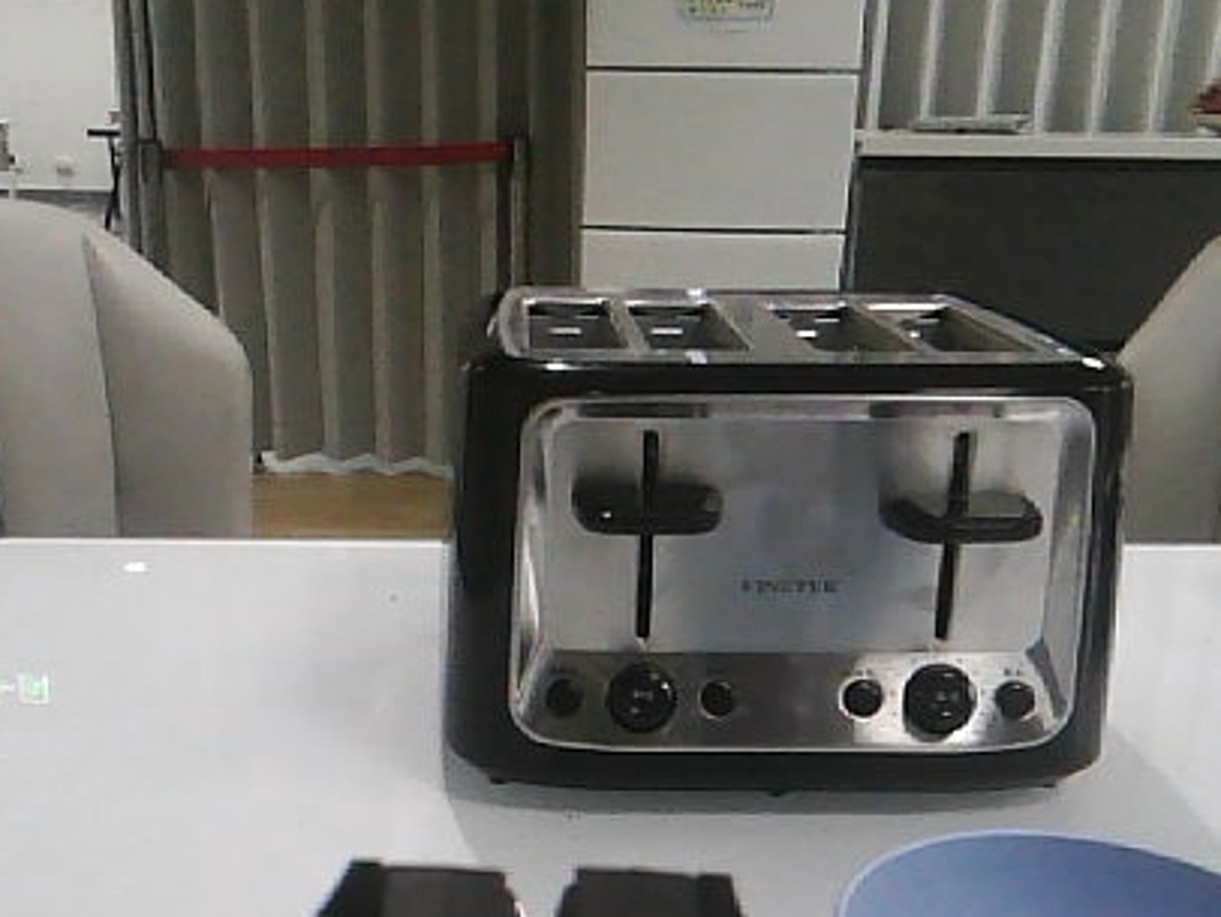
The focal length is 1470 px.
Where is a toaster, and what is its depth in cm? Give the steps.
Location: (789, 539)
Opposite edges: (454, 533), (1116, 548)
Apparent size = √((1116 − 454)² + (548 − 533)²) = 662 px
Actual size ≈ 24.9 cm
Distance from the camera = focal length × actual size / apparent size = 1470 × 24.9 / 662 = 55.3 cm
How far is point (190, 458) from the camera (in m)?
1.655
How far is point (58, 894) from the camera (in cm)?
51.3
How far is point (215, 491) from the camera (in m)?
1.668
